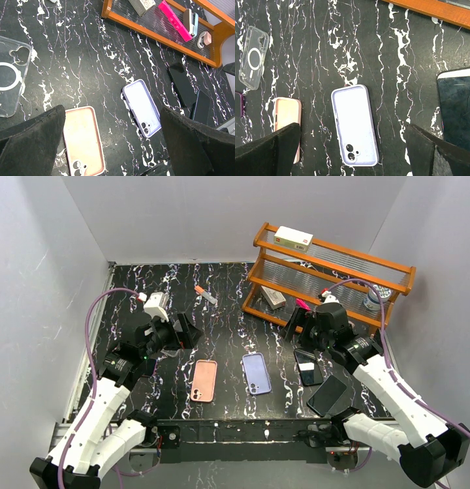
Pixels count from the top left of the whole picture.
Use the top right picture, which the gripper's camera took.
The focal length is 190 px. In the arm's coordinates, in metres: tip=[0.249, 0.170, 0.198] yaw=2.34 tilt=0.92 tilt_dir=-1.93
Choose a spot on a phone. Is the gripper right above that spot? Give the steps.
Phone: at (468, 112)
Going straight down, the gripper lands at: (410, 109)
Gap right in the picture ≈ 0.085 m
Gap up in the picture ≈ -0.001 m
Picture right, in the arm's axes = (cos(yaw), sin(yaw)) = (cos(2.34), sin(2.34)) = (-0.696, 0.718)
Picture up, in the arm's axes = (-sin(yaw), cos(yaw)) = (-0.718, -0.696)
Move = gap right × picture right + gap up × picture up = 0.085 × (-0.696, 0.718) + (-0.001) × (-0.718, -0.696) = (-0.058, 0.062) m
Goal = tip + move = (0.249, 0.170) + (-0.058, 0.062) = (0.191, 0.232) m
Length of the move = √((-0.058)² + 0.062²) = 0.085 m
Lined up (within 0.02 m)? 0.085 ≥ 0.02, so no
